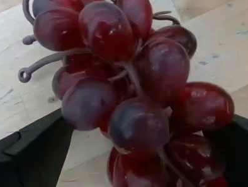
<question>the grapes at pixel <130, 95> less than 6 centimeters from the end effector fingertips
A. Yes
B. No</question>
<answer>A</answer>
